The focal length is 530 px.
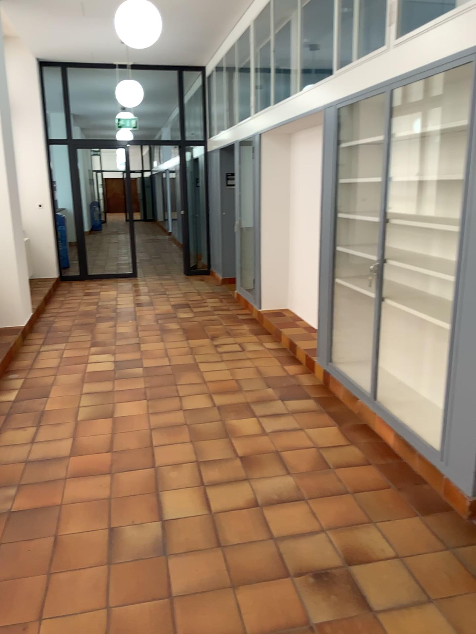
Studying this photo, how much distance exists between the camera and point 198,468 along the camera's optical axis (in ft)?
9.99

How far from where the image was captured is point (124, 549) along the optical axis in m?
2.36

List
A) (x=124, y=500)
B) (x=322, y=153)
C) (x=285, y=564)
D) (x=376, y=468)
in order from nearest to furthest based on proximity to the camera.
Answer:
(x=285, y=564) → (x=124, y=500) → (x=376, y=468) → (x=322, y=153)

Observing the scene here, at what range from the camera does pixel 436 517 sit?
8.44 ft

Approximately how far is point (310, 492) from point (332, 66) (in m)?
3.04

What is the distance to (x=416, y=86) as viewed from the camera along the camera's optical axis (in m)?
3.37

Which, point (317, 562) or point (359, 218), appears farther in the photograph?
point (359, 218)

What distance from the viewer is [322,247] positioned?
13.3 ft

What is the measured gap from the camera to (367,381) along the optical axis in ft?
13.4

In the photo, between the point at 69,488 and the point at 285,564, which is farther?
the point at 69,488

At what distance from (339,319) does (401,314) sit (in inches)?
29.5

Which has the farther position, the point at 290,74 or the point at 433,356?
the point at 290,74

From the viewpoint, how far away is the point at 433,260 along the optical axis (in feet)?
10.6

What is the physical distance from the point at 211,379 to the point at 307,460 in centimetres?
149

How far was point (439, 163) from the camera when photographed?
126 inches

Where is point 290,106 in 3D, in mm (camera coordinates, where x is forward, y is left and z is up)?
(4555, -460, 1767)

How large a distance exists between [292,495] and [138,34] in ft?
12.0

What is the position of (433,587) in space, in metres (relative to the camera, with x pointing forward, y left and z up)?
(2.13, -0.80, -1.12)

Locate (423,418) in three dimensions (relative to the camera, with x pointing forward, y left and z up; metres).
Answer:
(3.23, -1.15, -0.67)

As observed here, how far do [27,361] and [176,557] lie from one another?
312 cm

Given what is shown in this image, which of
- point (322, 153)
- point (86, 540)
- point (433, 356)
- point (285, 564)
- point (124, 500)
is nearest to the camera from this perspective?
point (285, 564)

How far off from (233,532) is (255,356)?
2.59 m

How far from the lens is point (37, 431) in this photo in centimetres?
353
